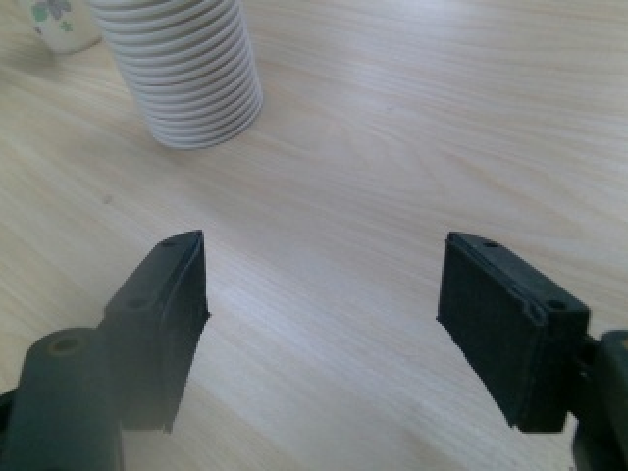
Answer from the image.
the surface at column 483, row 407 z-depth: 14.2 cm
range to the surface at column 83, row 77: 30.3 cm
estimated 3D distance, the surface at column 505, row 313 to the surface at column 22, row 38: 44.6 cm
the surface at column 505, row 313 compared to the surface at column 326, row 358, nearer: the surface at column 505, row 313
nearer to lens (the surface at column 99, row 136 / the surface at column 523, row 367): the surface at column 523, row 367
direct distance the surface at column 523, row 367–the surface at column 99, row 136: 26.2 cm
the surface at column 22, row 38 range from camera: 35.8 cm
